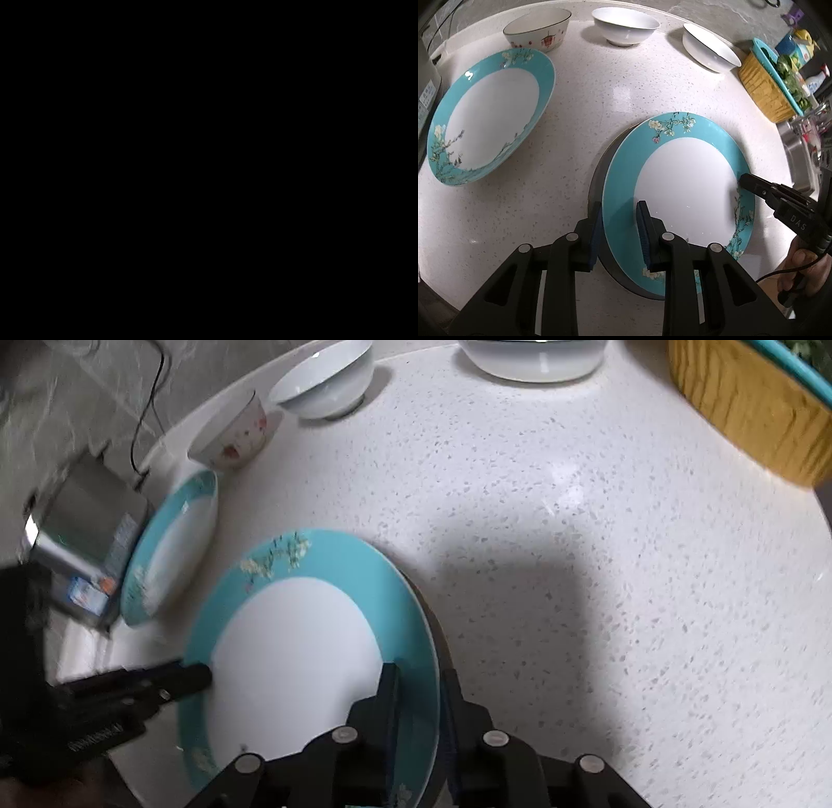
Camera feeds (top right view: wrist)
Depth estimate for the spot at (656, 295), please. (Unit: centimeters) -> 11.8 cm.
Along the viewing direction, how far away is the spot at (644, 236), in centimeters? -> 7.9 cm.
In this picture, how far from the camera is the spot at (730, 201), in centimeters? -> 16.9 cm.
In this picture, how far from the camera is the spot at (739, 112), in centimeters? -> 23.1 cm.
I'd like the distance from the camera to the spot at (496, 243). (Unit: centimeters) -> 10.7 cm.
Quick one: depth of the spot at (563, 194), in centimeters? -> 13.9 cm.
